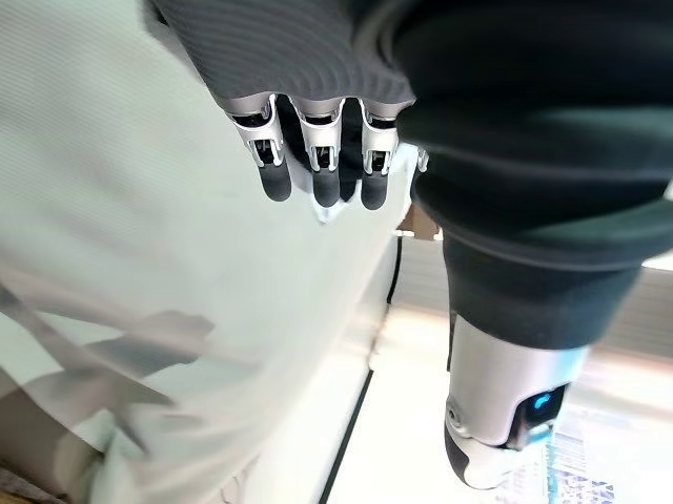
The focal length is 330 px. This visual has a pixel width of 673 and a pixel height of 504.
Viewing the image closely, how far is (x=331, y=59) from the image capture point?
70 millimetres

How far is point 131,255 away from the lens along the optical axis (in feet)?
0.614

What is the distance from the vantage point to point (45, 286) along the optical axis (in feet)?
0.631

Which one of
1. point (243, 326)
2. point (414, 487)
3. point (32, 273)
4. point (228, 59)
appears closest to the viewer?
point (228, 59)

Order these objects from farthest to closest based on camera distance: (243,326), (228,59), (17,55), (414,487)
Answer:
1. (414,487)
2. (243,326)
3. (17,55)
4. (228,59)

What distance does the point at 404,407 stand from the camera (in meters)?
1.930

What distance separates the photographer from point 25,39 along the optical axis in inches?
4.51

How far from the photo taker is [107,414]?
31.2 cm

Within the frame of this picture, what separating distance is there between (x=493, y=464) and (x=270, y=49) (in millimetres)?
112

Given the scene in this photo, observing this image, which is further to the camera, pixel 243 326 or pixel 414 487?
pixel 414 487

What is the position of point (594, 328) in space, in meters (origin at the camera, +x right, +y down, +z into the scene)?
(0.047, 0.011, 0.062)

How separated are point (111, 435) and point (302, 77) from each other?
393 mm

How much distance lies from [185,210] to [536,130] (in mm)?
175

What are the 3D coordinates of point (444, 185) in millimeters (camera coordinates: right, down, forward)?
(20, -17, 66)

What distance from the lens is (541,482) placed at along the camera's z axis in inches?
61.21

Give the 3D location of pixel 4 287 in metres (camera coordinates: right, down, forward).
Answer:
(-0.210, 0.010, 0.202)

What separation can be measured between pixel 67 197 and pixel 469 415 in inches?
7.52

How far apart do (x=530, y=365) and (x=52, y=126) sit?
188 millimetres

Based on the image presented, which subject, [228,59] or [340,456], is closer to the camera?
[228,59]

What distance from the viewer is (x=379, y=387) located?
6.700ft

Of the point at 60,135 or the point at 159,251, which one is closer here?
the point at 60,135

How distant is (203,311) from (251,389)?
0.116 metres

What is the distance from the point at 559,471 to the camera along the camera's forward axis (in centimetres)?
156.1
